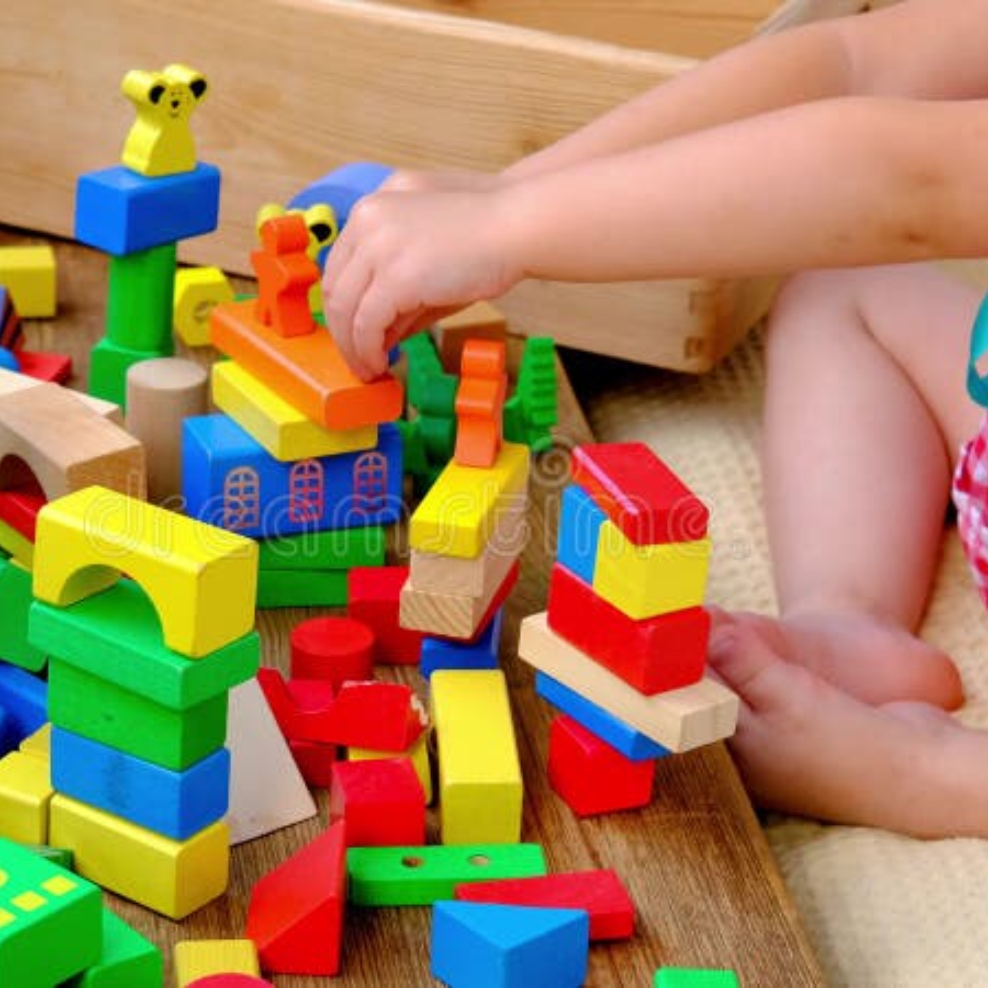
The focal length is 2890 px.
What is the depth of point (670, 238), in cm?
100.1
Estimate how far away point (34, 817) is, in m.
0.897
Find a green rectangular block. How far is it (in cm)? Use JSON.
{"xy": [137, 648], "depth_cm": 84.8}
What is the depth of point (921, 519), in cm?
121.3
